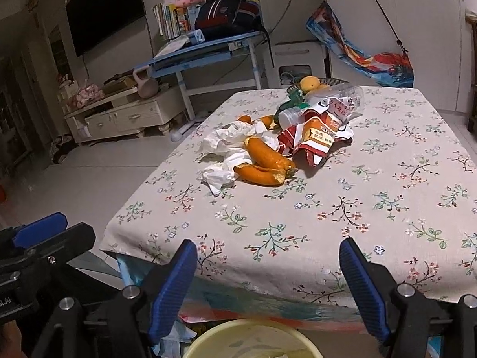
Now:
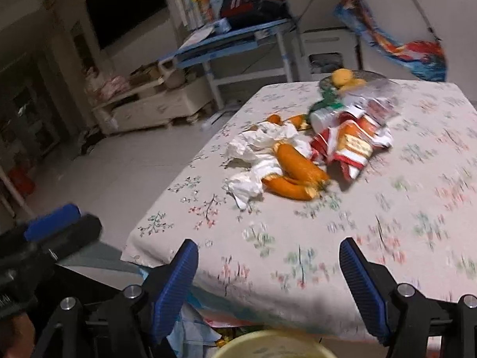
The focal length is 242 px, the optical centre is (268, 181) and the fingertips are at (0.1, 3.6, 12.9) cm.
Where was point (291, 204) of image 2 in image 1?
[261, 189]
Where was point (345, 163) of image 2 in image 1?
[310, 151]
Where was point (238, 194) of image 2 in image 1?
[212, 182]
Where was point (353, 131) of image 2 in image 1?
[316, 125]
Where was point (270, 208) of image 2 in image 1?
[241, 193]
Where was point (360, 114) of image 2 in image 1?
[324, 111]
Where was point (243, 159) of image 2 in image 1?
[216, 152]
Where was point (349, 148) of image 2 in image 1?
[313, 139]
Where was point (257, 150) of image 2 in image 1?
[229, 144]
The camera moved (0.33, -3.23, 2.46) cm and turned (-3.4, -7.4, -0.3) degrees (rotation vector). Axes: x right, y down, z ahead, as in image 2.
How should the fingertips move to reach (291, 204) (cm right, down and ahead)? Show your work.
Match in image 1: (261, 189)
Lens distortion: small
Without the rotation = (261, 189) rotated by (3.4, 7.4, 0.3) degrees = (292, 175)
Disparity in y = 175 - 204 = -29 px
Pixels from centre = 175 - 181 = -6 px
Depth = (focal length * move down - pixels from centre * move ahead) / disparity = (242 * (-3.23) - (-6) * 2.46) / (-29) = (-781.66 - (-14.76)) / (-29) = -766.9 / (-29) = 26.4 cm
Right of the camera = (x - centre x) * depth / focal length = (291 - 268) * 26.4 / 242 = 2.5 cm
Down from the camera = (y - centre y) * depth / focal length = (204 - 181) * 26.4 / 242 = 2.5 cm
Offset = (right, down, depth) - fingertips = (2.5, 2.5, 26.4) - (0.1, 3.6, 12.9) = (2.4, -1.1, 13.5) cm
Between the fingers? no
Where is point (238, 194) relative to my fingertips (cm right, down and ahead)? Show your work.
Match in image 1: (212, 182)
Lens distortion: small
Without the rotation = (212, 182) rotated by (3.4, 7.4, 0.3) degrees = (244, 168)
Disparity in y = 168 - 194 = -26 px
Pixels from centre = 168 - 181 = -13 px
Depth = (focal length * move down - pixels from centre * move ahead) / disparity = (242 * (-3.23) - (-13) * 2.46) / (-26) = (-781.66 - (-31.98)) / (-26) = -749.68 / (-26) = 28.8 cm
Right of the camera = (x - centre x) * depth / focal length = (238 - 268) * 28.8 / 242 = -3.6 cm
Down from the camera = (y - centre y) * depth / focal length = (194 - 181) * 28.8 / 242 = 1.5 cm
Offset = (right, down, depth) - fingertips = (-3.6, 1.5, 28.8) - (0.1, 3.6, 12.9) = (-3.7, -2.1, 15.9) cm
Between the fingers? no
